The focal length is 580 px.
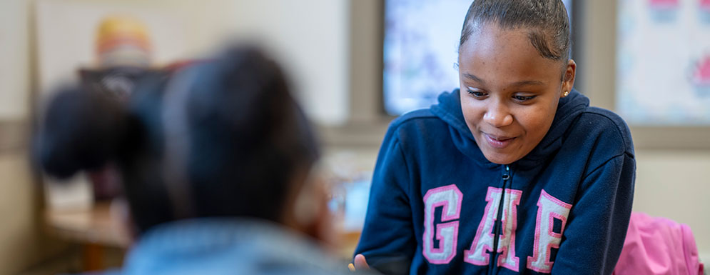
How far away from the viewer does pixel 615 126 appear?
1.05 meters

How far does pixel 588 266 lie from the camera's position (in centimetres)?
100

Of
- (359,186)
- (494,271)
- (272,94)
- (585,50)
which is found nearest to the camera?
(272,94)

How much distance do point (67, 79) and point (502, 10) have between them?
0.68m

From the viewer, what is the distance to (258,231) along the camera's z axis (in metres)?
0.56

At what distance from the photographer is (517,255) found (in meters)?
1.04

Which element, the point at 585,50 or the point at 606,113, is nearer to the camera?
the point at 606,113

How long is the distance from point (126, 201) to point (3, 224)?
237 centimetres

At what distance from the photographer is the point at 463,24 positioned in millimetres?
1053

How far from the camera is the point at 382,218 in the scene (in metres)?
1.12

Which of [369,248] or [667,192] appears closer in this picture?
[369,248]

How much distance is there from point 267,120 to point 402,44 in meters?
2.60

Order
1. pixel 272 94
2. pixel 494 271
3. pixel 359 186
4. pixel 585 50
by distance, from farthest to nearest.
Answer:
pixel 585 50 > pixel 359 186 > pixel 494 271 > pixel 272 94

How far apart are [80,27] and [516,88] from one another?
2.50 metres

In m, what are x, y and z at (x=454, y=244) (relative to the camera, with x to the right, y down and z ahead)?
(0.19, 0.20, 1.08)

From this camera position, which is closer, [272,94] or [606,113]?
[272,94]

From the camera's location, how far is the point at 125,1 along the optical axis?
9.96 feet

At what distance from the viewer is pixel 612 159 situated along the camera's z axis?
1017 mm

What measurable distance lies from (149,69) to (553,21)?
670mm

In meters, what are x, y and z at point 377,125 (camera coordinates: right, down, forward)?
(0.12, -0.07, 3.11)

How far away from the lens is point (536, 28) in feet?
3.15

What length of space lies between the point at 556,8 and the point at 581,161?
272 mm

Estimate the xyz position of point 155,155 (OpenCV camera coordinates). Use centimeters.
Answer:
(-20, 2, 58)
